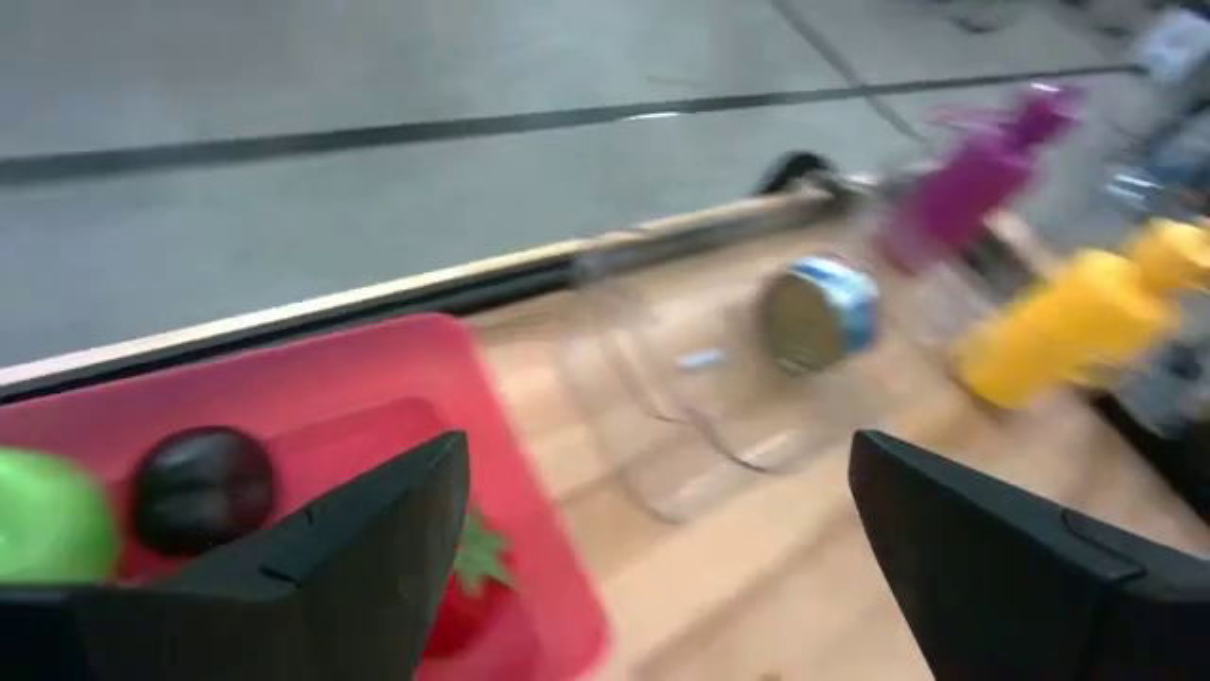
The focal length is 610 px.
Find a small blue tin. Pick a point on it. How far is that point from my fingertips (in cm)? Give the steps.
Where the fingertips would meet: pixel (666, 453), depth ≈ 11.0 cm
Small blue tin: pixel (817, 314), depth ≈ 42.3 cm
Ahead = object depth - fingertip depth = 42.3 - 11.0 = 31.3 cm
Right of the fingertips ≈ 13.3 cm
Down from the fingertips ≈ -4.1 cm
Straight-line distance = sqrt(ahead^2 + right^2 + down^2) = sqrt(31.3^2 + 13.3^2 + (-4.1)^2) = 34.3 cm
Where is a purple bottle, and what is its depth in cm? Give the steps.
Position in the image: (974, 171)
Opposite edges: (952, 147), (1010, 200)
Apparent size = sqrt((1010 - 952)^2 + (200 - 147)^2) = 79 px
Physical size ≈ 6.8 cm
Distance = focal length * physical size / apparent size = 610 * 6.8 / 79 = 52.5 cm
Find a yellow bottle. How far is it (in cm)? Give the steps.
Position in the image: (1069, 326)
Opposite edges: (1057, 264), (1129, 364)
Apparent size = sqrt((1129 - 1057)^2 + (364 - 264)^2) = 123 px
Physical size ≈ 8.9 cm
Distance = focal length * physical size / apparent size = 610 * 8.9 / 123 = 44.1 cm
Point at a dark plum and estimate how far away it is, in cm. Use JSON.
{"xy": [203, 485], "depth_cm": 25.7}
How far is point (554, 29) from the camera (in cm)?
230.1
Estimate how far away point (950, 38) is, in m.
3.780
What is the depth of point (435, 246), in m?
1.524
